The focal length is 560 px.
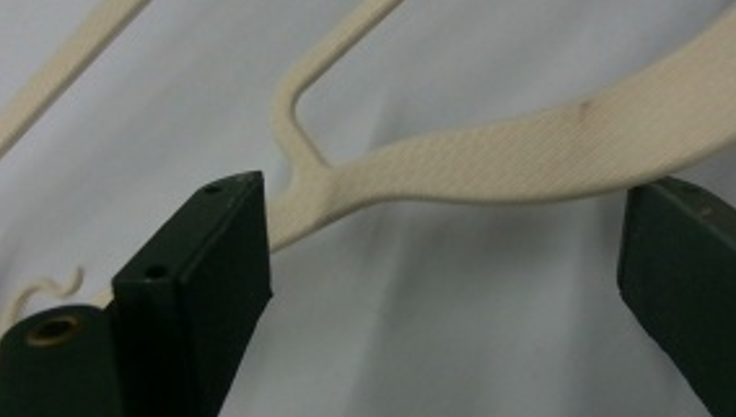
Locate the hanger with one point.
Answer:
(579, 133)

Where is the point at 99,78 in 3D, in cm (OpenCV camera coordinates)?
(-9.9, -4.8, 21.0)

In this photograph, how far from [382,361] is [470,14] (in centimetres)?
9.0

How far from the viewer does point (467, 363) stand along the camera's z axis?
0.385 ft

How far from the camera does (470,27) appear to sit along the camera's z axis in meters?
0.143

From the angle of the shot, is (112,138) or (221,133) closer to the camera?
(221,133)

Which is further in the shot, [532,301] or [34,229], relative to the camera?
[34,229]

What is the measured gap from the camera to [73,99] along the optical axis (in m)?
0.213

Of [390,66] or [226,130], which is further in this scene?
[226,130]

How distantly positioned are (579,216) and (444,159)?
3.7 cm

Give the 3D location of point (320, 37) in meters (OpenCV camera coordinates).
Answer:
(-0.014, -0.051, 0.166)

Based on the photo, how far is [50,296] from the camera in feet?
0.592

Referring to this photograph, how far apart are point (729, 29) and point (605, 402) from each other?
0.224 feet

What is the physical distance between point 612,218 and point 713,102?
44 millimetres

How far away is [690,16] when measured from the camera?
0.386 feet

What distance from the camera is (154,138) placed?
0.185 m

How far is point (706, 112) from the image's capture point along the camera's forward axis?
7.3cm

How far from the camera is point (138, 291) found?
71mm
